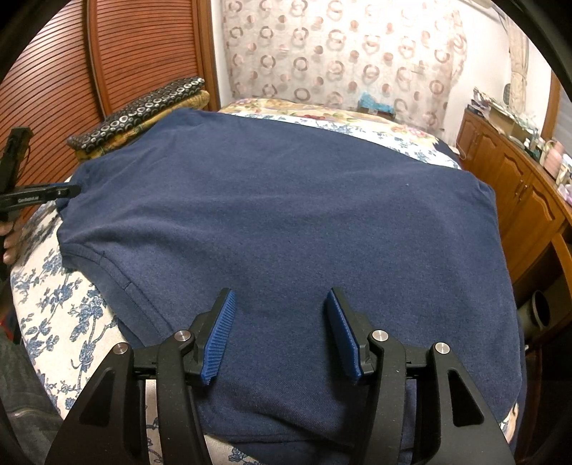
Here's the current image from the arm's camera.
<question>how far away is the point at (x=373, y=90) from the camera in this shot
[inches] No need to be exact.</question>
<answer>60 inches.</answer>
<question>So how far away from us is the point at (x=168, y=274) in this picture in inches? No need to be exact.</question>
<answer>5 inches.</answer>
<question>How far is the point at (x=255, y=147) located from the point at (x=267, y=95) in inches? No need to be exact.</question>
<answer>82 inches.</answer>
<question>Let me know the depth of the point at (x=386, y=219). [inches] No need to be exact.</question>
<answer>6 inches.</answer>
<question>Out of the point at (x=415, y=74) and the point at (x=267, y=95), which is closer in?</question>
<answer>The point at (x=415, y=74).</answer>
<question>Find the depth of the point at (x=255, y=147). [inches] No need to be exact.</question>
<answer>10 inches.</answer>
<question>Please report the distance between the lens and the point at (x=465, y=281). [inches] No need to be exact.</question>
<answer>4 inches.</answer>
